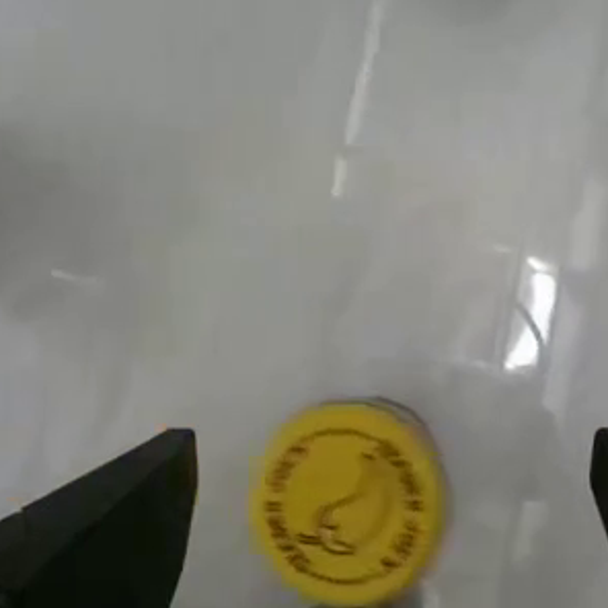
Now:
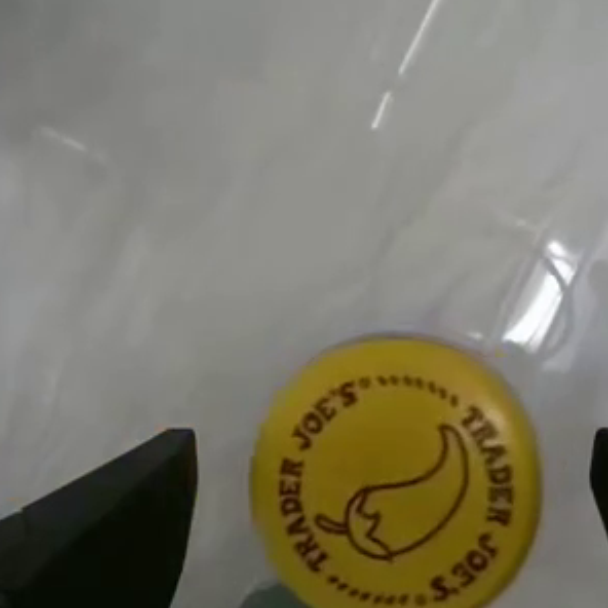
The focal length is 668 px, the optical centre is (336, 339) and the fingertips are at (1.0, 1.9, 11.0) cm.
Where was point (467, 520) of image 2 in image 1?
[394, 513]
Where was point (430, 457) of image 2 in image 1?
[361, 477]
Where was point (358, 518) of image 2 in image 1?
[325, 530]
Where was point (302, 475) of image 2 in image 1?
[282, 510]
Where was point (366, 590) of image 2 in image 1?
[339, 577]
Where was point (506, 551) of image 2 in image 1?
[425, 528]
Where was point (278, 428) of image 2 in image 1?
[258, 482]
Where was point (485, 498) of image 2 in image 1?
[401, 495]
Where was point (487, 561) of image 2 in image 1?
[413, 538]
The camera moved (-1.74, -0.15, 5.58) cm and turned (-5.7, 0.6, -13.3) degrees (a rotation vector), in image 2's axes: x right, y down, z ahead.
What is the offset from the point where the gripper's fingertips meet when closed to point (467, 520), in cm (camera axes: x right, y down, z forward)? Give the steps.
Same point in image 1: (394, 513)
Lens distortion: small
Corrected for the turn = (394, 513) rotated by (5.7, -0.6, 13.3) degrees = (353, 452)
Parallax in x = 353 - 467 = -114 px
Pixels from centre = 353 - 336 = 17 px
Depth = (focal length · move right - pixels from centre · move ahead) / parallax = (668 · (-1.74) - 17 · 5.58) / (-114) = (-1162.32 - 94.86) / (-114) = -1257.18 / (-114) = 11.0 cm
Right of the camera = (x - centre x) · depth / focal length = (467 - 336) · 11.0 / 668 = 2.2 cm
Down from the camera = (y - centre y) · depth / focal length = (520 - 339) · 11.0 / 668 = 3.0 cm
Offset = (right, down, depth) - fingertips = (2.2, 3.0, 11.0) - (1.0, 1.9, 11.0) = (1.2, 1.1, 0.0) cm
Would closing now pinch that exact spot? maybe
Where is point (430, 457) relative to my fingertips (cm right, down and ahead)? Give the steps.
Same point in image 1: (361, 477)
Lens distortion: small
Corrected for the turn = (361, 477) rotated by (5.7, -0.6, 13.3) degrees = (329, 411)
Parallax in x = 329 - 430 = -101 px
Pixels from centre = 329 - 336 = -7 px
Depth = (focal length · move right - pixels from centre · move ahead) / parallax = (668 · (-1.74) - (-7) · 5.58) / (-101) = (-1162.32 - (-39.06)) / (-101) = -1123.26 / (-101) = 11.1 cm
Right of the camera = (x - centre x) · depth / focal length = (430 - 336) · 11.1 / 668 = 1.6 cm
Down from the camera = (y - centre y) · depth / focal length = (457 - 339) · 11.1 / 668 = 2.0 cm
Offset = (right, down, depth) - fingertips = (1.6, 2.0, 11.1) - (1.0, 1.9, 11.0) = (0.6, 0.1, 0.1) cm
Would closing now pinch that exact spot? yes
